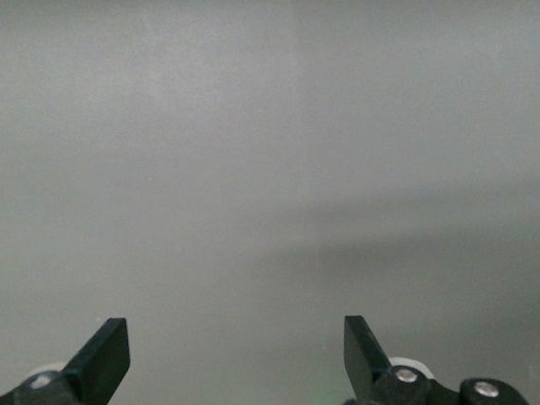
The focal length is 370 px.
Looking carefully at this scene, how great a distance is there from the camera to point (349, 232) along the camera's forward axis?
23.45 inches

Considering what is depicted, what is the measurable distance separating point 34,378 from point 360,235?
53.7cm

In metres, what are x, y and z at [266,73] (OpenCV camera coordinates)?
(-0.006, -0.190, 0.541)

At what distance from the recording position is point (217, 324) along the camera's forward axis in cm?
62.5

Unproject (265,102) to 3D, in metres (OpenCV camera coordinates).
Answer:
(-0.007, -0.148, 0.550)

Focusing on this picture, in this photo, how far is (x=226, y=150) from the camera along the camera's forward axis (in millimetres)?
563

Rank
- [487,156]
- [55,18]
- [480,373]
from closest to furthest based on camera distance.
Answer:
[55,18] → [487,156] → [480,373]

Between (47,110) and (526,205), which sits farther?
(526,205)

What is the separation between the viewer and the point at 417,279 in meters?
0.616

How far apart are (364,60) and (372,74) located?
0.077 ft

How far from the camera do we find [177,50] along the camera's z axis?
53.0cm

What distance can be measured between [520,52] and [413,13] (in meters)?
0.169

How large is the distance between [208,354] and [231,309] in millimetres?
95

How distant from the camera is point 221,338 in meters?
0.631

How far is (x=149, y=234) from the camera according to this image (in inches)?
23.15

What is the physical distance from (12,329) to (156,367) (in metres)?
0.252

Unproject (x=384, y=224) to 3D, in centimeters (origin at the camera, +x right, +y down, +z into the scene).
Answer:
(18.2, 3.6, 59.4)

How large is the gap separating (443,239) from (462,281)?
3.24 inches

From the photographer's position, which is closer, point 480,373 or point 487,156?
point 487,156

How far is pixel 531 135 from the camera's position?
570 mm

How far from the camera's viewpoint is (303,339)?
0.635m

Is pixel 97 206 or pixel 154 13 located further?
pixel 97 206

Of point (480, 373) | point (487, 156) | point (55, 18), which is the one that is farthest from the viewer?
point (480, 373)
